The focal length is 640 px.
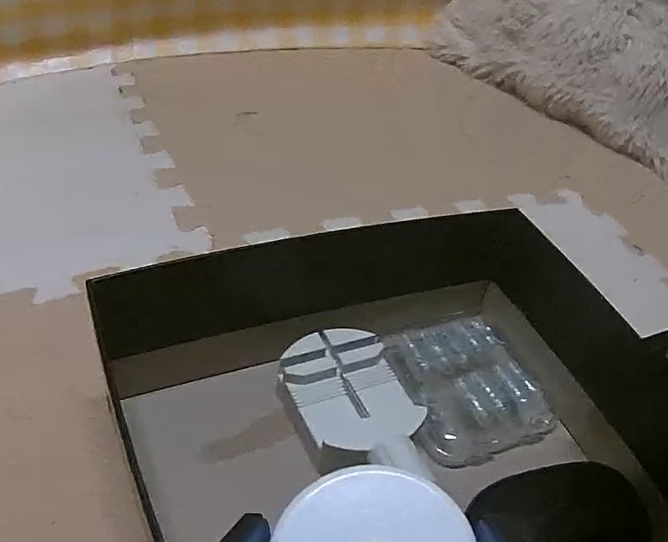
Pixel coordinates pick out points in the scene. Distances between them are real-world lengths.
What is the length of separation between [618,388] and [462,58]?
0.457m

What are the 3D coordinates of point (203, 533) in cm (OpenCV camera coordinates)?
(-5.0, 9.6, 22.2)

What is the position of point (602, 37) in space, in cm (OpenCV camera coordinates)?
(23.0, -21.5, 50.8)

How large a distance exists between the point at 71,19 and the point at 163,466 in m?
0.424

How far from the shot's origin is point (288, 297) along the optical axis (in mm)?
274

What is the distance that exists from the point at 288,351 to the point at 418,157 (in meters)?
0.246

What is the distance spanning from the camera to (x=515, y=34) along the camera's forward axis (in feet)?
1.861

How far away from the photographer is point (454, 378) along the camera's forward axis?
281 millimetres

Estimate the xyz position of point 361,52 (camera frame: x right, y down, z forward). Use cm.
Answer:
(2.5, -22.4, 62.8)

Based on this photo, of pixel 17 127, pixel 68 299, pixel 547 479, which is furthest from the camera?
pixel 17 127

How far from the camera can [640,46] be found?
49.3 centimetres

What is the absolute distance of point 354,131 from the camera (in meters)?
0.487

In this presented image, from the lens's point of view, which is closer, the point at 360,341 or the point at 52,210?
the point at 360,341

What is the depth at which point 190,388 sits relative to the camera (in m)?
0.273

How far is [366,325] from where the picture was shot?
297 mm

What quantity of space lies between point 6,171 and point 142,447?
25.3cm

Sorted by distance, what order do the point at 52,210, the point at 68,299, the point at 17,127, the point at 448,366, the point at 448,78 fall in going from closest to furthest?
1. the point at 448,366
2. the point at 68,299
3. the point at 52,210
4. the point at 17,127
5. the point at 448,78

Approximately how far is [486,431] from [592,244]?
0.210 m

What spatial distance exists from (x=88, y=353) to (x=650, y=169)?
1.605 feet

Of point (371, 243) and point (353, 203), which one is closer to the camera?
point (371, 243)

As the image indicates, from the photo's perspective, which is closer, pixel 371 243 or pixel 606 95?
pixel 371 243

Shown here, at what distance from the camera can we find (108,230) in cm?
35.8

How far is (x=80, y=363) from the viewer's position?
0.920 feet
